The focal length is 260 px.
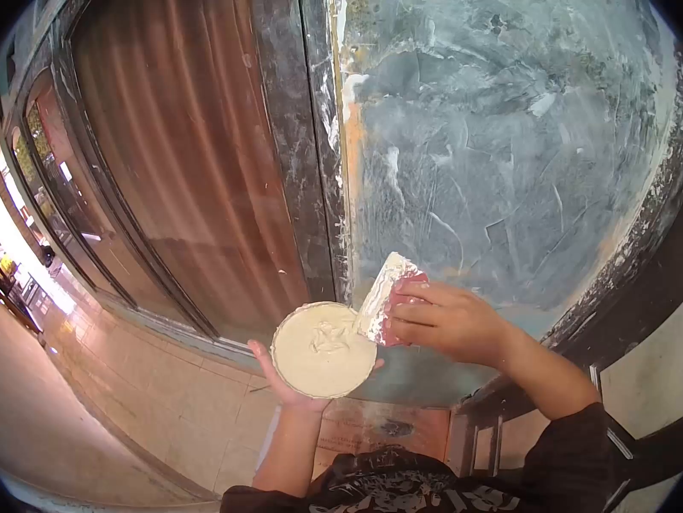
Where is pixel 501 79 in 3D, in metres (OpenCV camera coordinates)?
(0.197, -0.219, 0.223)

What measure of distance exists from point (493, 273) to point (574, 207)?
0.21m

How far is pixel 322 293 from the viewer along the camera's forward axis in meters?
0.65

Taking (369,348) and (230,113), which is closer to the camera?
(369,348)

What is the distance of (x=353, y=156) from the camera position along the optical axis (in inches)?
14.29

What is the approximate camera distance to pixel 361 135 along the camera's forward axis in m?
0.34

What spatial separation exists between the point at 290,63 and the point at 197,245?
968 millimetres

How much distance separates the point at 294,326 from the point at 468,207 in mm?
329

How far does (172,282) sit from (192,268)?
0.25 m

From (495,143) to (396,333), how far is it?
28.4 centimetres

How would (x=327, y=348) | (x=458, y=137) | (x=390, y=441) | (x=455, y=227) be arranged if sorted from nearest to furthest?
(x=458, y=137), (x=327, y=348), (x=455, y=227), (x=390, y=441)

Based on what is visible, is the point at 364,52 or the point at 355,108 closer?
the point at 364,52

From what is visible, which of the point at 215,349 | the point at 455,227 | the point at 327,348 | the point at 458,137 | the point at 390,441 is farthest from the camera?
the point at 215,349

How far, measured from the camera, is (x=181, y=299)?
93.6cm

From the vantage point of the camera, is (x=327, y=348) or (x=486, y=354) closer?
(x=486, y=354)

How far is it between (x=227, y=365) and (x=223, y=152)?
4.265 ft

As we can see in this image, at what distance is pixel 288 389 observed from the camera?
0.33 meters

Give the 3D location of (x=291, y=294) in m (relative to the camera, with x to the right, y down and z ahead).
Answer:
(-0.222, 0.167, 1.148)

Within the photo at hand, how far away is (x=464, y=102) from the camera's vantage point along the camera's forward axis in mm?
263

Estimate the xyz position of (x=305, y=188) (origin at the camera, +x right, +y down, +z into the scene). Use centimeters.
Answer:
(-6.1, -11.6, 43.3)

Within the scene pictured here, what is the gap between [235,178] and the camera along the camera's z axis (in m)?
0.77

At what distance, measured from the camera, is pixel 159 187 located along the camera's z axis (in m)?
0.80

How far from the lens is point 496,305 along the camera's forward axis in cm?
51.6
